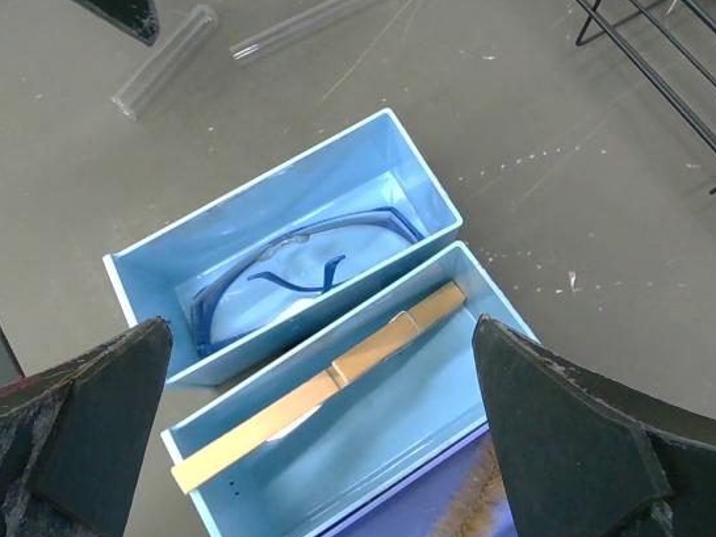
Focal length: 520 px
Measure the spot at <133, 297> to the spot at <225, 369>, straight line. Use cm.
~6.1 cm
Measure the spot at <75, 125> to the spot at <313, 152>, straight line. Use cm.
~21.4 cm
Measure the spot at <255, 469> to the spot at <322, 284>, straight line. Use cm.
~11.4 cm
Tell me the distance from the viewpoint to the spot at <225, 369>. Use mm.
~273 mm
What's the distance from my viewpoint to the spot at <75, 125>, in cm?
~36.5 cm
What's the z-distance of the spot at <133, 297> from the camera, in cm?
~25.6 cm
